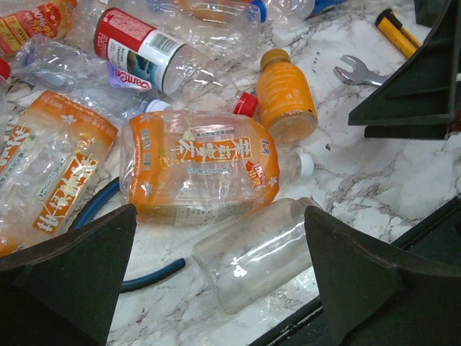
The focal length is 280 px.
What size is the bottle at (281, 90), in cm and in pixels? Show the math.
Actual size ≈ 12.5 cm
Opposite edges: (269, 50), (296, 142)
Size in pixels = √((296 - 269)² + (142 - 50)²) = 96 px
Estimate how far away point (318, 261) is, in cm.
12.7
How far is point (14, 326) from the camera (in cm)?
6.8
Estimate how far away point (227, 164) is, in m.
0.27
